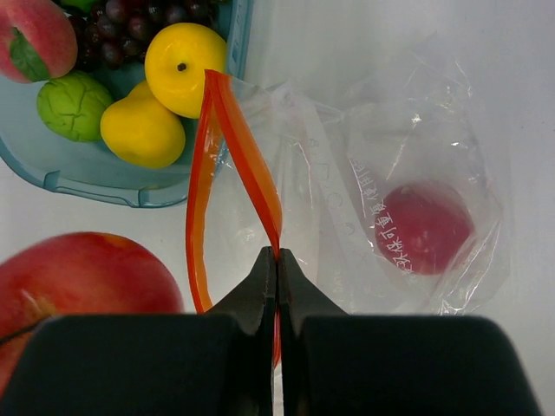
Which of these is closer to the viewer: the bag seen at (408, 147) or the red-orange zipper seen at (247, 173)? the red-orange zipper
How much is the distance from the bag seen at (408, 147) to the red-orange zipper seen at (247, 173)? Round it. 23 cm
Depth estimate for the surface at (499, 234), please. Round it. 31 cm
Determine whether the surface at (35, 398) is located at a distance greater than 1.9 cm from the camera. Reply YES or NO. YES
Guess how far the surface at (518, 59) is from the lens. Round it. 29 cm
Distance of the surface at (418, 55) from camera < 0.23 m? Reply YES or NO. NO
